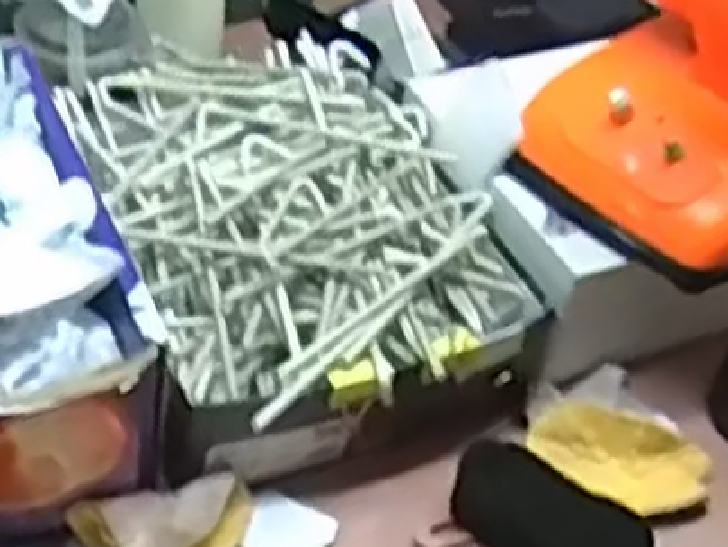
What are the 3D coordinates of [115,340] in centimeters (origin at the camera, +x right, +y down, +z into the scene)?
(-14.3, 3.9, 74.8)

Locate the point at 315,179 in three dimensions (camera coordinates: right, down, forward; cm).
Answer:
(-3.3, -6.2, 87.6)

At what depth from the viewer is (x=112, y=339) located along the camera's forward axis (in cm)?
74.9

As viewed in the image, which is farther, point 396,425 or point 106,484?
point 396,425

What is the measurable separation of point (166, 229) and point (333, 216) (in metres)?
0.111

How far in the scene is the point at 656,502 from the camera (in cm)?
86.3

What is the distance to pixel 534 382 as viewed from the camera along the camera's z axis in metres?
0.885

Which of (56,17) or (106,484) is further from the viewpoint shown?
(56,17)

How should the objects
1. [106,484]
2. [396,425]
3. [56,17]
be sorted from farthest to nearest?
[56,17] > [396,425] > [106,484]

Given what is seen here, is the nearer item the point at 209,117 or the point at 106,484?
the point at 106,484

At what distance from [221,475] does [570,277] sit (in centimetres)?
26.0

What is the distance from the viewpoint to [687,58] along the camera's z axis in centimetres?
88.0

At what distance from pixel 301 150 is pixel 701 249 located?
26.6 cm

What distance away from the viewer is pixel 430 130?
3.119 feet

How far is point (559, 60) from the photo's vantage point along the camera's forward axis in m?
0.904

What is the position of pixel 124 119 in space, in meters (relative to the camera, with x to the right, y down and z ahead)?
(-0.171, -0.109, 0.939)

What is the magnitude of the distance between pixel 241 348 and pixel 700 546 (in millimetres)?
316

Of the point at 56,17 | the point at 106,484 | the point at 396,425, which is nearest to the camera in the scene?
the point at 106,484

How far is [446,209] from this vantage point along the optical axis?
90.1 cm

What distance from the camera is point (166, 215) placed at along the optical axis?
33.27 inches

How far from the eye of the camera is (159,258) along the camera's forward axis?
839 mm

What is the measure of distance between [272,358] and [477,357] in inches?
5.06

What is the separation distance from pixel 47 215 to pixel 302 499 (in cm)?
23.8
